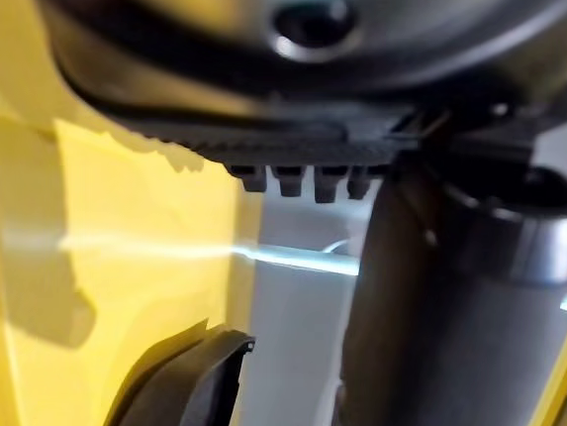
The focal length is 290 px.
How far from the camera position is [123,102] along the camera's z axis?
53mm

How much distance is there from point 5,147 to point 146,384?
0.170m

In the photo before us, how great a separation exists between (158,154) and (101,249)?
0.228 ft

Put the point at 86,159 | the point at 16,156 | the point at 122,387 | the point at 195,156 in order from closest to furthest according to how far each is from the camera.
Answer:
the point at 16,156 < the point at 86,159 < the point at 122,387 < the point at 195,156

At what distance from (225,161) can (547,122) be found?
0.243ft

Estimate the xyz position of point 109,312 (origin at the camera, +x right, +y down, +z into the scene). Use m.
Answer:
(-0.091, 0.053, 0.159)

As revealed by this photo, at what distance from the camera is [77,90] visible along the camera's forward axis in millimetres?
53

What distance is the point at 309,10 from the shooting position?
40 millimetres

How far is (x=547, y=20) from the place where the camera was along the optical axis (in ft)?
0.125

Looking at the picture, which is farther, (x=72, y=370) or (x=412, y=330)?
(x=72, y=370)

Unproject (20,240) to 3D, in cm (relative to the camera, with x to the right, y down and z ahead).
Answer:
(-8.8, 0.9, 10.4)

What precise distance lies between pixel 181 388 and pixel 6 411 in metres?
0.103

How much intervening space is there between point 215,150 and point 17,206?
7.8 cm

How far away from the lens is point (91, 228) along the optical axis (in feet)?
0.456

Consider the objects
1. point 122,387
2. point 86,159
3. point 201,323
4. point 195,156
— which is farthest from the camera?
point 201,323

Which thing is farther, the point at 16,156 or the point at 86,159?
the point at 86,159

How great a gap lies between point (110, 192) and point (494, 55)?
157 mm

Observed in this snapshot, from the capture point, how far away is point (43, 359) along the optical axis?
11.9 centimetres

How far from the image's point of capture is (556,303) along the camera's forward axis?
1.50 inches

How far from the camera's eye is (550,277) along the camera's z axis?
0.120 feet

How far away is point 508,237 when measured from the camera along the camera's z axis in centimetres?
3.7

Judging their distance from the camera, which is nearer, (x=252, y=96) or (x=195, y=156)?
(x=252, y=96)

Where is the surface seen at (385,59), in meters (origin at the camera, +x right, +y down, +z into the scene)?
(0.015, -0.022, 0.043)
